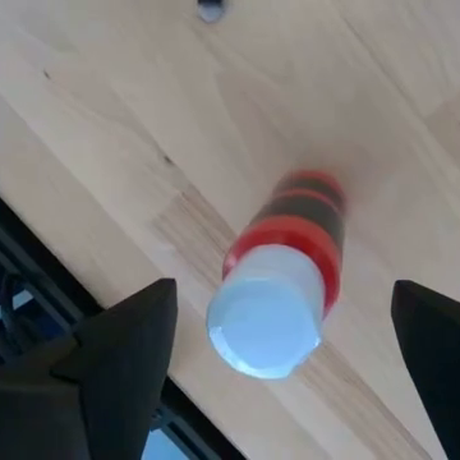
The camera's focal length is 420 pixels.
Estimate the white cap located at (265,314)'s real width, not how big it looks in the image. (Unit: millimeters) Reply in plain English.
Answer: Edge to edge, the white cap located at (265,314) spans 25 mm.
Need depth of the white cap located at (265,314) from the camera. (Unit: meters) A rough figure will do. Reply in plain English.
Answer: Measured from the camera, the white cap located at (265,314) is 0.09 m away.
